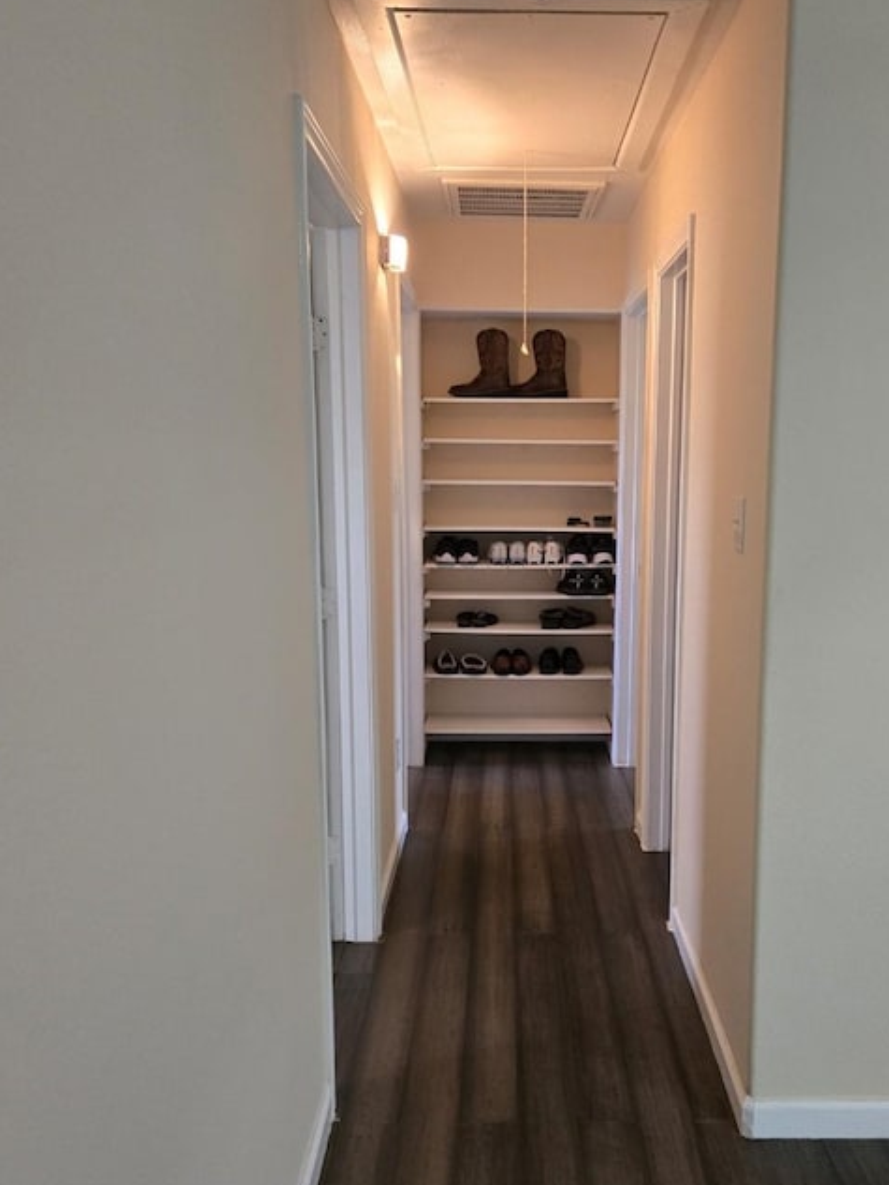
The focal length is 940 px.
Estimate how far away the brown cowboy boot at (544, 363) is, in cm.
471.9
